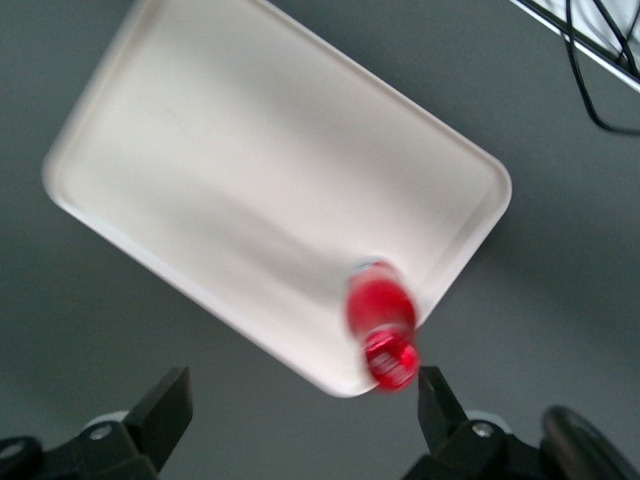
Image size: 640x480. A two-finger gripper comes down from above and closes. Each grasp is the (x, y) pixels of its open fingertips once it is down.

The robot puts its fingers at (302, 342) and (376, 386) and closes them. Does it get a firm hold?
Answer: No

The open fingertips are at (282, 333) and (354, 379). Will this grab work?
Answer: No

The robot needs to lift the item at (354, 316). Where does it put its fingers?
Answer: [[334, 375], [436, 303]]

